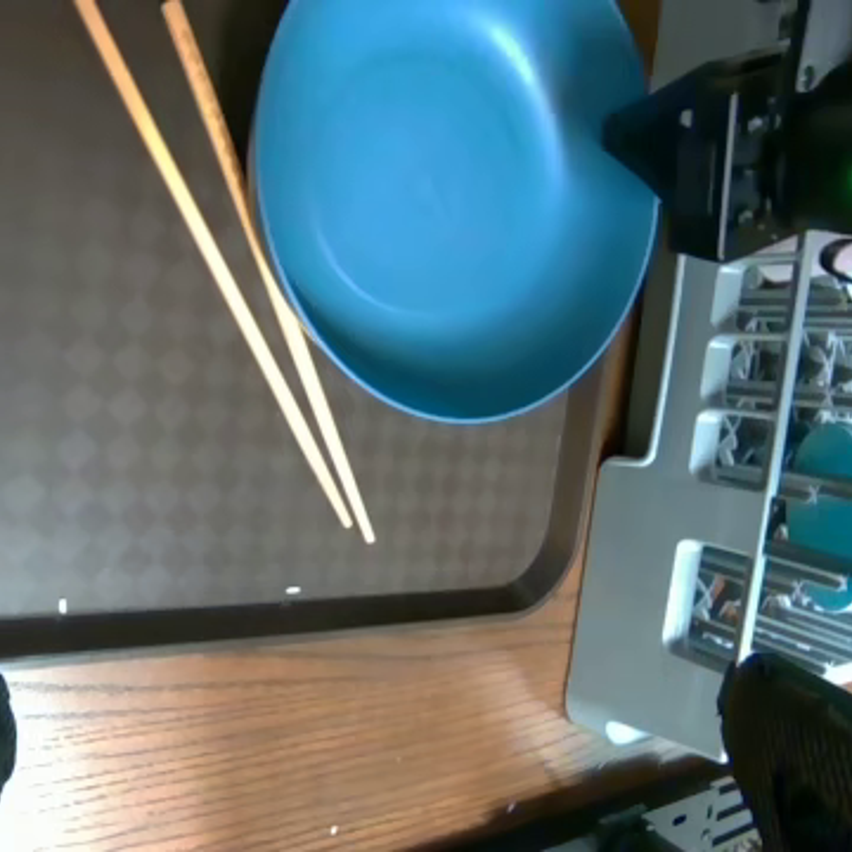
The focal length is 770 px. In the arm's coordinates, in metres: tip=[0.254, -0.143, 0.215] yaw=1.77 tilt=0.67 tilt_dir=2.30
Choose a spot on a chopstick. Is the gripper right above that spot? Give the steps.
Chopstick: pixel (230, 178)
Going straight down, the gripper lands at: (11, 448)
Error right in the image ≈ 0.086 m
Error up in the image ≈ 0.103 m
Image right, in the arm's axes = (cos(yaw), sin(yaw)) = (cos(1.77), sin(1.77)) = (-0.198, 0.980)
Image up, in the arm's axes = (-sin(yaw), cos(yaw)) = (-0.980, -0.198)
Move = error right * image right + error up * image up = 0.086 * (-0.198, 0.980) + 0.103 * (-0.980, -0.198) = (-0.118, 0.064) m
Goal = tip + move = (0.254, -0.143) + (-0.118, 0.064) = (0.136, -0.079) m
Length of the move = sqrt((-0.118)^2 + 0.064^2) = 0.134 m
Lined up (within 0.02 m)? 0.134 >= 0.02, so no
